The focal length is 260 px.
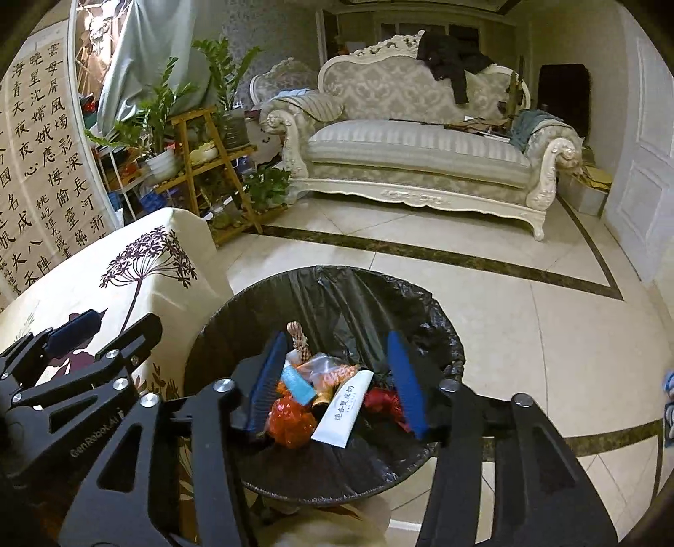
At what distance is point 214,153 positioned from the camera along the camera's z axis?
1062 millimetres

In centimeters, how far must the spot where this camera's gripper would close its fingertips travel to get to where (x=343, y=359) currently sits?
16.3

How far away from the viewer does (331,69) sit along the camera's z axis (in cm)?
160.6

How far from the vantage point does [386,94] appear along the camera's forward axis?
5.011ft

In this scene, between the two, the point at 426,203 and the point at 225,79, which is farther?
the point at 426,203

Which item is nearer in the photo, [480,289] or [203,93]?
[480,289]

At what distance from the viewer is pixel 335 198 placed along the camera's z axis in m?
1.656

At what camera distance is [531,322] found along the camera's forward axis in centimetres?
81.9

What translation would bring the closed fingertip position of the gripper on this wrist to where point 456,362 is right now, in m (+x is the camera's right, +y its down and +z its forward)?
(0.105, 0.045, 0.076)

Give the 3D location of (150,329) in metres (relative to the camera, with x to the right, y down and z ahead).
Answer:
(-0.104, 0.032, 0.115)

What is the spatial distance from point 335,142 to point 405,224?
593 mm

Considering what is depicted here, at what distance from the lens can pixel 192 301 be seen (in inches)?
10.80

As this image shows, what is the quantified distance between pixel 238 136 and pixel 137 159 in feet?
2.124

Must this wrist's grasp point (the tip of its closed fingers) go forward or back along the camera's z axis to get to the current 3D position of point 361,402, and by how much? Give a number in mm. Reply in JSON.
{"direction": "forward", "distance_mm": 97}

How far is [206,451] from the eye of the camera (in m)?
0.047

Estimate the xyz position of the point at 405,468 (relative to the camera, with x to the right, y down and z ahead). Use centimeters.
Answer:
(5.0, 14.6, 14.7)

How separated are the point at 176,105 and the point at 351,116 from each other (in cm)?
122.9

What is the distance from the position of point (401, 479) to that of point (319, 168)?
153.6cm

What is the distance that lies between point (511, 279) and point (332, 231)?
0.949m

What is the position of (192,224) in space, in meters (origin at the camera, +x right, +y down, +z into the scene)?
(-0.252, -0.082, 0.396)

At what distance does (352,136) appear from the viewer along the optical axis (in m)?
1.268

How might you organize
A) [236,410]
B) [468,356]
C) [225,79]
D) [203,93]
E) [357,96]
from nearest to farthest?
[236,410]
[468,356]
[225,79]
[203,93]
[357,96]

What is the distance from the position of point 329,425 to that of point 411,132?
138.4cm

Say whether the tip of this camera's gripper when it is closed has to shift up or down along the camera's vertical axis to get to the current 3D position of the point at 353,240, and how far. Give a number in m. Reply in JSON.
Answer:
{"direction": "up", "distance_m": 0.196}

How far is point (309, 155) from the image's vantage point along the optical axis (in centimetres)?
140.8

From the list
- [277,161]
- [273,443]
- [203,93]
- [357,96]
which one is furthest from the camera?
[277,161]

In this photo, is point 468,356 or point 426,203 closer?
point 468,356
